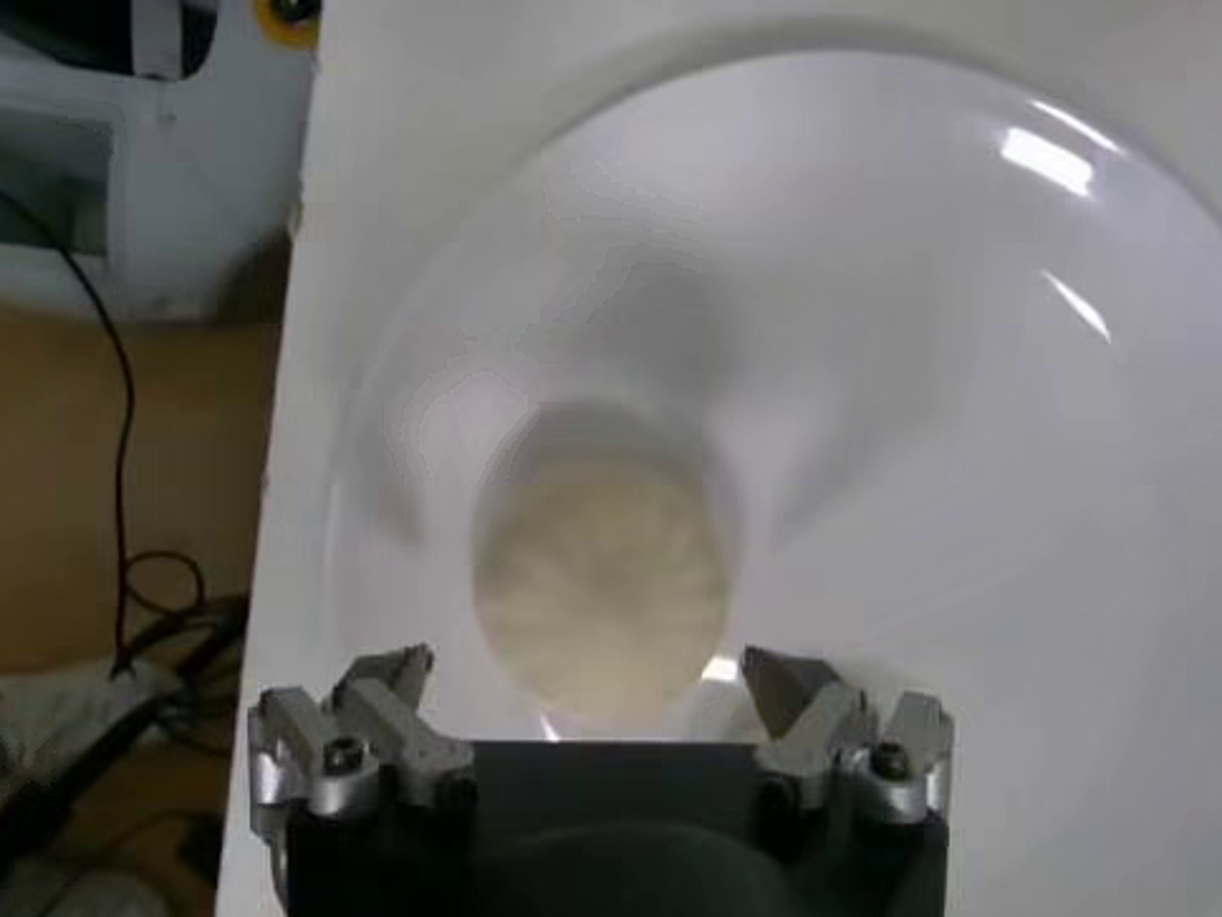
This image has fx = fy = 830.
Question: Looking at this photo, what's the depth of the baozi? Tell me briefly.
Answer: Looking through the camera, the baozi is about 27.8 cm away.

Question: The baozi less wide than 4.4 cm? Yes or no?
Answer: no

